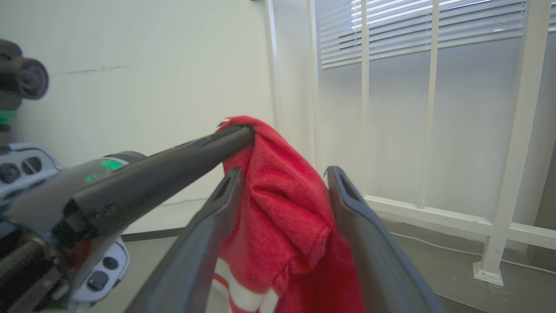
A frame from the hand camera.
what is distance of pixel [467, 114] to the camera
28.4 inches.

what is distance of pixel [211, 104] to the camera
38.6 inches.

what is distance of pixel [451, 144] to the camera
30.5 inches.

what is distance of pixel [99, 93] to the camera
36.7 inches.

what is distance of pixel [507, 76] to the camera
24.9 inches.

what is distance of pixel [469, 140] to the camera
29.0 inches.

